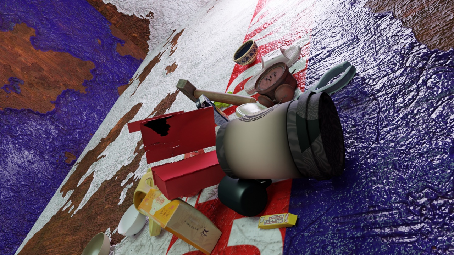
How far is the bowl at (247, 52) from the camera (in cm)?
131.1
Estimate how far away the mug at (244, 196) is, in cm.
75.4
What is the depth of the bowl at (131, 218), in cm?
110.4
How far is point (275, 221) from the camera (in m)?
0.66
